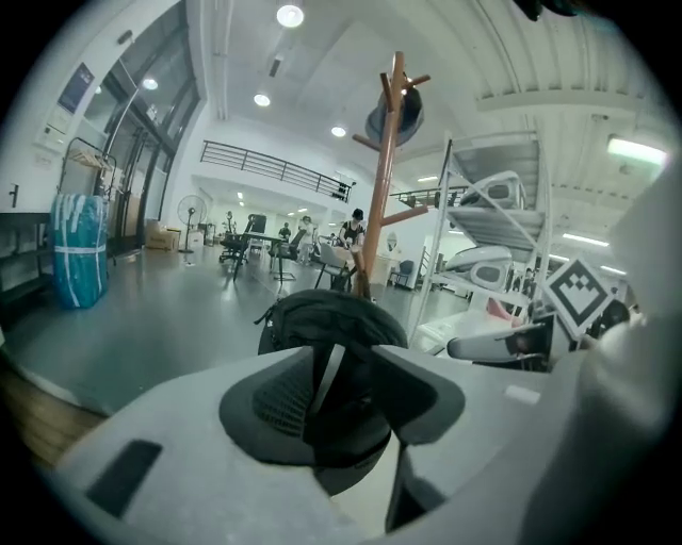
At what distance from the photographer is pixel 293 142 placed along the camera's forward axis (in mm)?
4776

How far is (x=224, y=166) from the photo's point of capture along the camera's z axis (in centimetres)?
391.1

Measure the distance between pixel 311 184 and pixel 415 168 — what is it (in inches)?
170.83

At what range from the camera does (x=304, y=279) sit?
315.2 cm

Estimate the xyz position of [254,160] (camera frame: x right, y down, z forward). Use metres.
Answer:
(-2.965, -3.747, 4.437)

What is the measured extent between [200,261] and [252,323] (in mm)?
2628

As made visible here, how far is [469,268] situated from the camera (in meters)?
0.75

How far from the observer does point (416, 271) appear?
3.98m

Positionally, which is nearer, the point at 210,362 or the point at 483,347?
the point at 483,347

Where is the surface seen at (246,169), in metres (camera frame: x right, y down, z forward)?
(-3.145, -3.342, 4.371)

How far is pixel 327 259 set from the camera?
7.113ft

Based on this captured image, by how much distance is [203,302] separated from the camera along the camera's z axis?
146.5 centimetres

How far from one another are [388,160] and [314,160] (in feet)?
21.86

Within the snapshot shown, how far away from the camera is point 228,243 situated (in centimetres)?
310.1

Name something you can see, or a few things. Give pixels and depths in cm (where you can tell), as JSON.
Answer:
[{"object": "backpack", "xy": [319, 314]}, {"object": "rack", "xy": [386, 182], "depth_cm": 31.3}]

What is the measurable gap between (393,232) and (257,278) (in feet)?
12.49

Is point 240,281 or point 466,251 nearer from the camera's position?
point 466,251

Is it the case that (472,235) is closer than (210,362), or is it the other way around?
(210,362)
